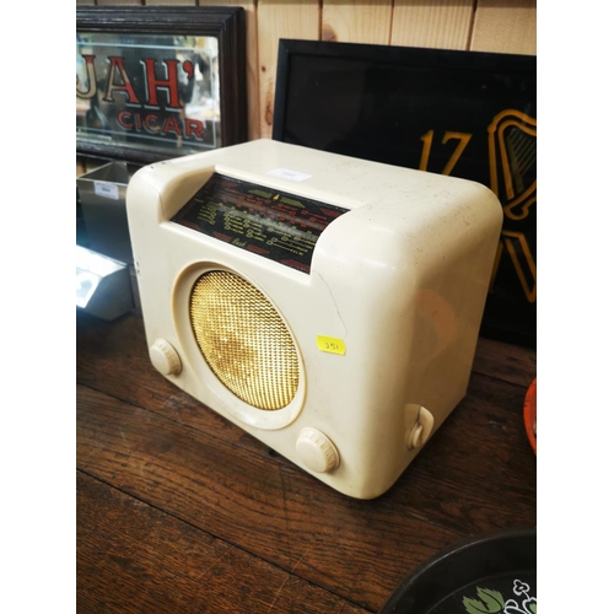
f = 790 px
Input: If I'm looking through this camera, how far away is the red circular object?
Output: 33.3 inches
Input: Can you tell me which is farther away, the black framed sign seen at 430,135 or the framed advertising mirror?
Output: the framed advertising mirror
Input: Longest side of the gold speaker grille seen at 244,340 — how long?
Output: 6.1 inches
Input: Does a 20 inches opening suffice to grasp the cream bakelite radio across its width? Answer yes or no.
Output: yes
